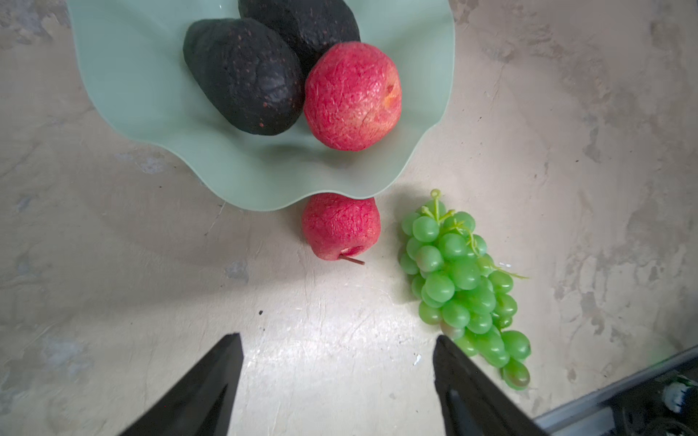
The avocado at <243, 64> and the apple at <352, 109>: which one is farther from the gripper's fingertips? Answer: avocado
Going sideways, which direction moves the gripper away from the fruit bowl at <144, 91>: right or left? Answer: right
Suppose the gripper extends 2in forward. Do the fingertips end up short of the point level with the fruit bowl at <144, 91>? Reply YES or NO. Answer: YES
